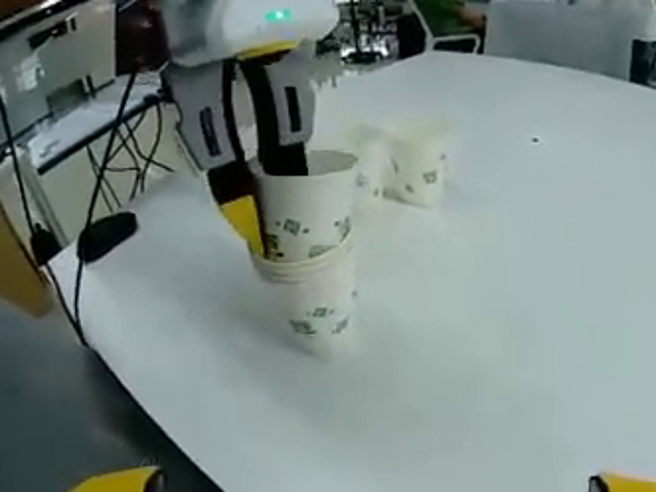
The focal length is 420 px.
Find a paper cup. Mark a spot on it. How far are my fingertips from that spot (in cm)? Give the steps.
Where the fingertips would meet: pixel (409, 442), depth ~ 12.8 cm
Paper cup: pixel (307, 210), depth ~ 23.8 cm
Ahead = object depth - fingertip depth = 23.8 - 12.8 = 11.0 cm
Right of the fingertips ~ -5.1 cm
Down from the fingertips ~ -9.2 cm
Distance = sqrt(ahead**2 + right**2 + down**2) = sqrt(11.0**2 + (-5.1)**2 + (-9.2)**2) = 15.2 cm
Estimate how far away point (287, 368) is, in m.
0.31
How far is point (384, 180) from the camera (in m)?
0.47
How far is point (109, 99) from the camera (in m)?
0.63
